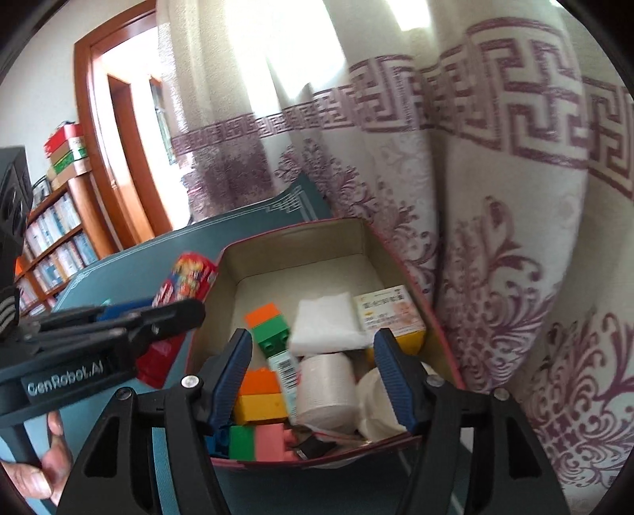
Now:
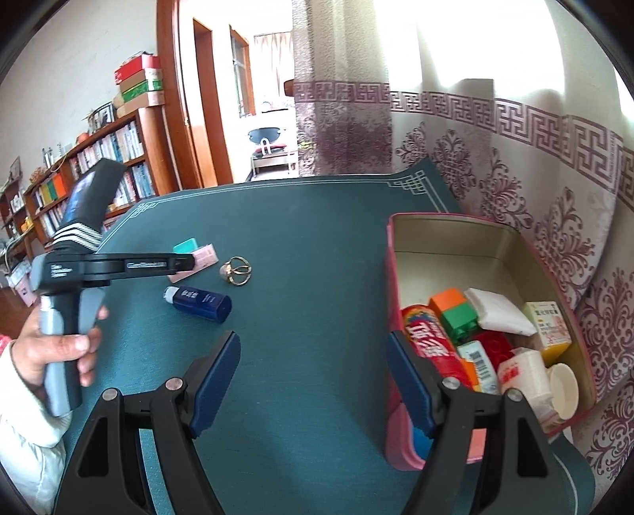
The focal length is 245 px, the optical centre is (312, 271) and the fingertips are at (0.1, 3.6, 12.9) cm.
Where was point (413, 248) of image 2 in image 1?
[269, 268]
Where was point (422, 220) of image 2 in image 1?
[259, 243]
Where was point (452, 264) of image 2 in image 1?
[311, 273]
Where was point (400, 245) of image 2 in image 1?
[250, 271]
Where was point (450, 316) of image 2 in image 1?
[255, 332]
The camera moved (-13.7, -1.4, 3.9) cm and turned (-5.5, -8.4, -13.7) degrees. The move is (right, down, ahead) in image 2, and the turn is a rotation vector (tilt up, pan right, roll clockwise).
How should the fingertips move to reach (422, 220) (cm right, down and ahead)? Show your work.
Same point in image 1: (259, 243)
Lens distortion: too large to triangulate
Depth ≈ 25.8 cm
Right of the camera ≈ 12.7 cm
Down from the camera ≈ -5.9 cm
From the fingertips = (right, down, depth) - fingertips = (12.7, -5.9, 25.8) - (0.1, 3.6, 12.9) = (12.6, -9.5, 12.9) cm
Is that point where the fingertips would close? no
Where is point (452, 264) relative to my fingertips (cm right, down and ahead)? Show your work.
Same point in image 1: (311, 273)
Lens distortion: too large to triangulate
Depth ≈ 26.8 cm
Right of the camera ≈ 17.3 cm
Down from the camera ≈ -0.8 cm
From the fingertips = (right, down, depth) - fingertips = (17.3, -0.8, 26.8) - (0.1, 3.6, 12.9) = (17.2, -4.4, 13.9) cm
Is that point where the fingertips would close? no
